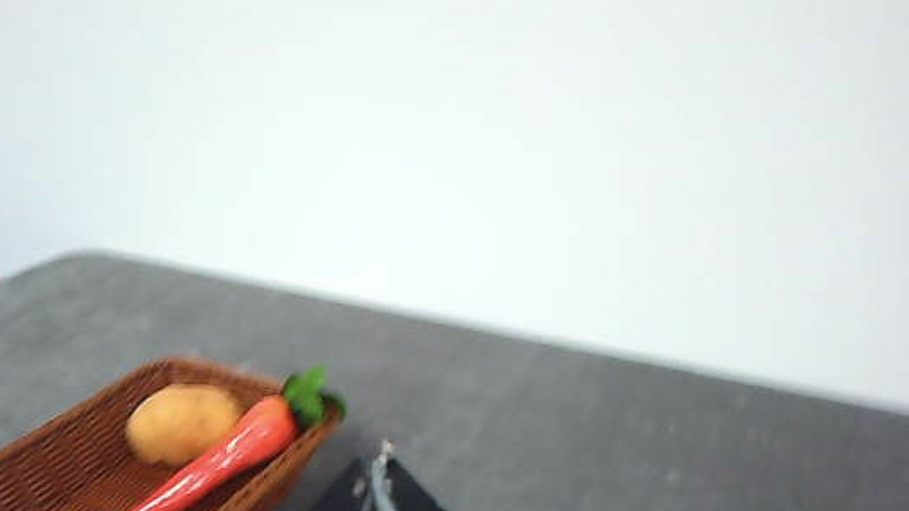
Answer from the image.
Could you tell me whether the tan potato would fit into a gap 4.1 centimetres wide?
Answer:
No
